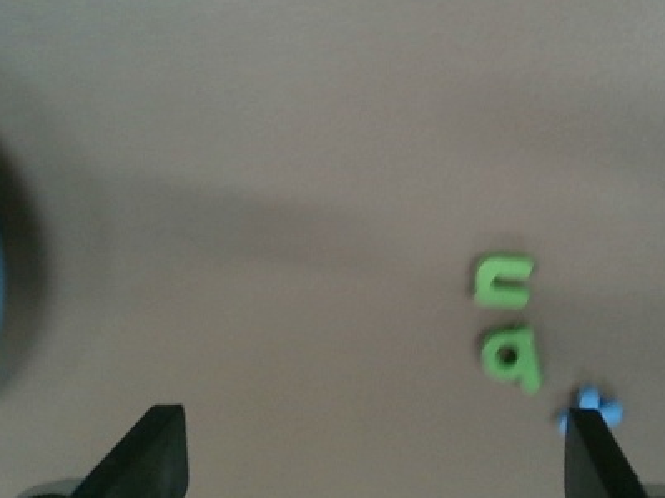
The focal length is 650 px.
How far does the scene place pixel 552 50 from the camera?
255 mm

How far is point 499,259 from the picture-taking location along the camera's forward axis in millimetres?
284

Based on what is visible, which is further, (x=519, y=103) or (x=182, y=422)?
(x=519, y=103)

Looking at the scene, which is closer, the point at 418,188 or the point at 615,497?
the point at 615,497

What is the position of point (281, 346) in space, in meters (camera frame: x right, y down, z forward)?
(-0.023, 0.046, 0.322)

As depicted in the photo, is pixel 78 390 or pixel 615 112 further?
pixel 78 390

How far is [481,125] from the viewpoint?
0.271 m

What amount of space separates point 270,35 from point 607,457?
0.217 meters

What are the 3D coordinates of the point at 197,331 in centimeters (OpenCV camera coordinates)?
(-6.4, 3.9, 32.7)

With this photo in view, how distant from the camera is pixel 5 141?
31.1cm

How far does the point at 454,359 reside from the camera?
309 millimetres

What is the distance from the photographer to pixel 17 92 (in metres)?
0.303

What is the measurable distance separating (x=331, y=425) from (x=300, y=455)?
25 millimetres

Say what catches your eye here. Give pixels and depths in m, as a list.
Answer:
- green lower-case letters [526, 347]: 0.293 m

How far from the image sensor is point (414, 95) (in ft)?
0.892

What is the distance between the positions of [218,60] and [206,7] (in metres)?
0.022

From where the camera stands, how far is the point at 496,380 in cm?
30.9

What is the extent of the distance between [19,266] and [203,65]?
13.7 centimetres
